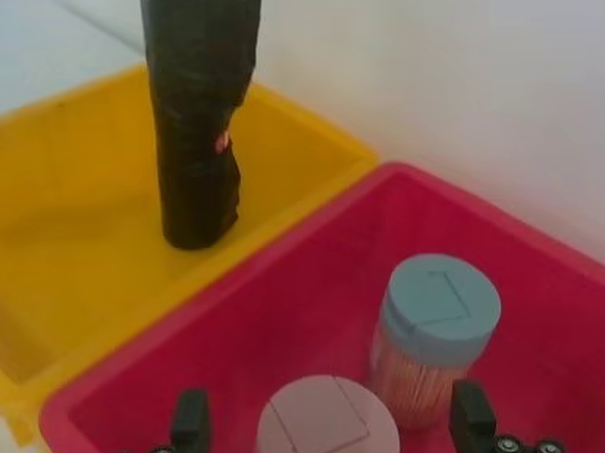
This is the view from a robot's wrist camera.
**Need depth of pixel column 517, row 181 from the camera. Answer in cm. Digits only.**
37.8

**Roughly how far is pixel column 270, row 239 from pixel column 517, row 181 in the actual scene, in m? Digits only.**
0.181

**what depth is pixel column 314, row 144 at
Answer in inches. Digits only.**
14.7

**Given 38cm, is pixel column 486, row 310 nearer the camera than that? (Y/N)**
Y.

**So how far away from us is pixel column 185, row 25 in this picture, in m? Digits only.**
0.272

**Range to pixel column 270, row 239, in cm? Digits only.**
29.5

